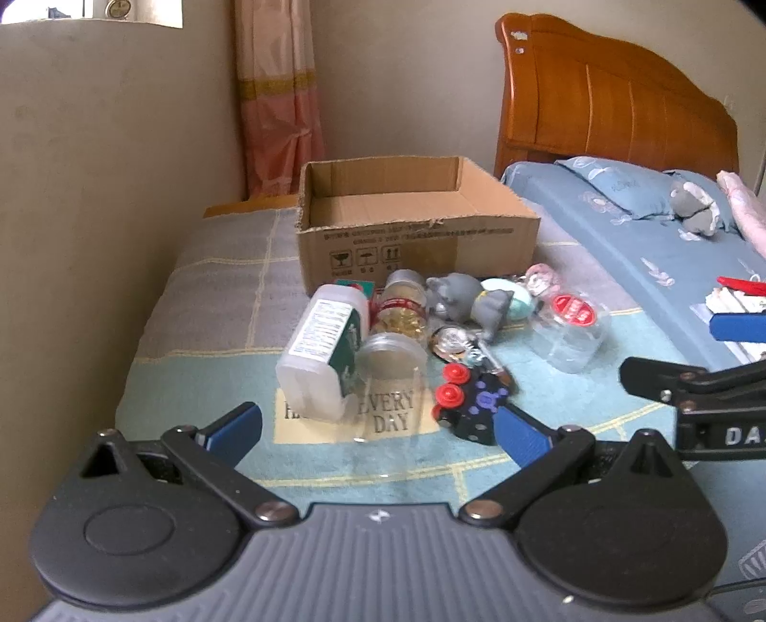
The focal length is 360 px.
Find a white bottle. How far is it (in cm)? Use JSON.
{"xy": [315, 368], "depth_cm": 21.2}
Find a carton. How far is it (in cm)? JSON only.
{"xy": [349, 195], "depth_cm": 52.5}
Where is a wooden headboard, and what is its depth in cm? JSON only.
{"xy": [580, 94], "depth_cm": 99.9}
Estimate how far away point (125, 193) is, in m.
0.356
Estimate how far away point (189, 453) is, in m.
0.079
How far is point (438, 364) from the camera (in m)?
0.292
